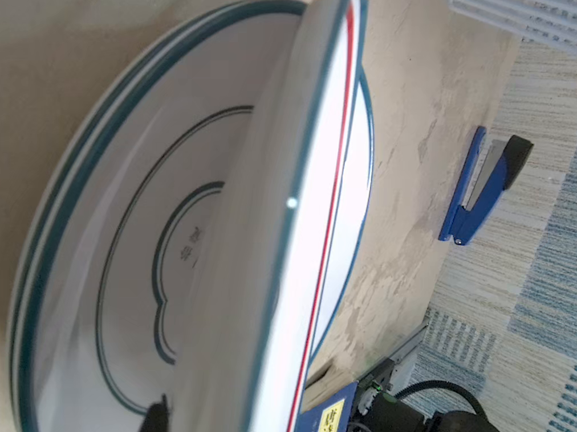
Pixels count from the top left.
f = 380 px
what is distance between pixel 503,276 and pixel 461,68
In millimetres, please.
about 409 millimetres
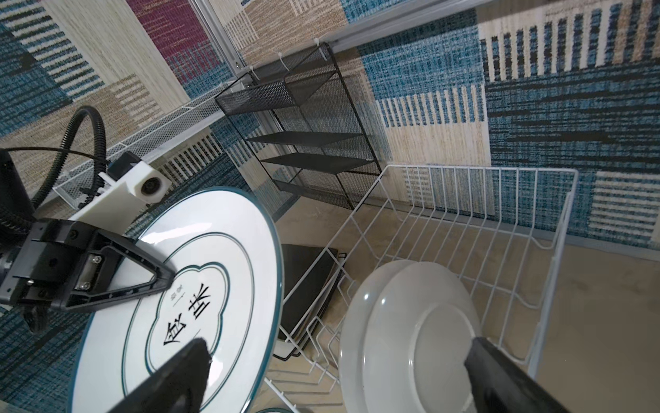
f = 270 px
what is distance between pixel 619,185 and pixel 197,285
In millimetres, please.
about 549 millimetres
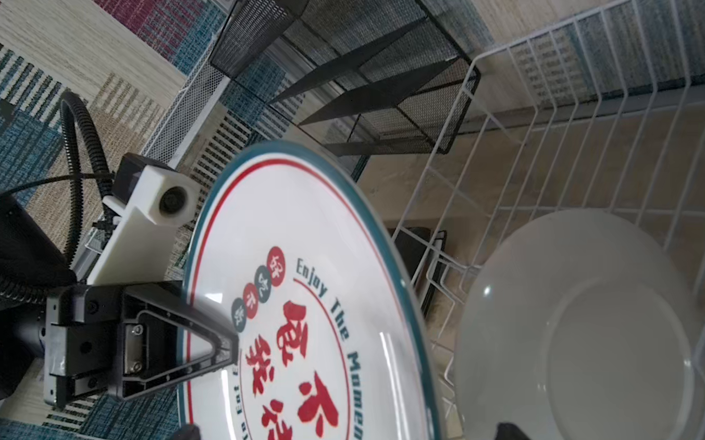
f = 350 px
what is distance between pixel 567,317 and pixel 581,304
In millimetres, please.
about 12 millimetres
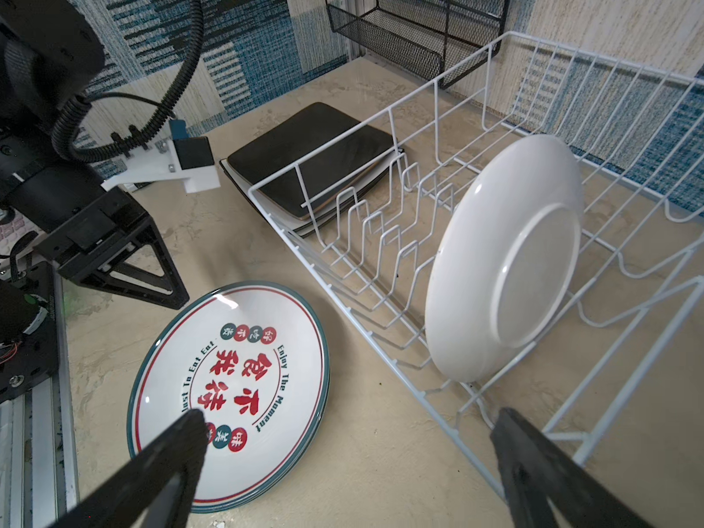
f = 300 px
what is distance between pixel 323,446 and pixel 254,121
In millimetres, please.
about 577 millimetres
